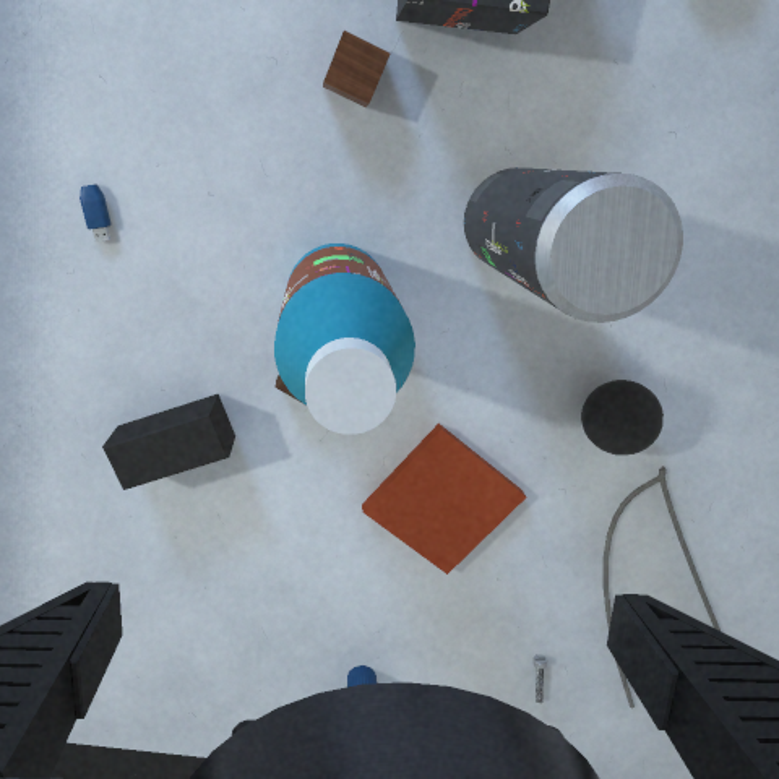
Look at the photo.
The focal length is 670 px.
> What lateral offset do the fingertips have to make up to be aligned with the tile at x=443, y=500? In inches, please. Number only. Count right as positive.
2.5
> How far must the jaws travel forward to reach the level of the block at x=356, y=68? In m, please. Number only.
0.233
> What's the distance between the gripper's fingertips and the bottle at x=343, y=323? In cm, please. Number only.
12.6
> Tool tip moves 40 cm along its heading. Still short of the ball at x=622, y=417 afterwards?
No
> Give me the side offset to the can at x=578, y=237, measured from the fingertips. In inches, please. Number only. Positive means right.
3.2
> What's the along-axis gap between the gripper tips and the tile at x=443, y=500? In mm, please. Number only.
258
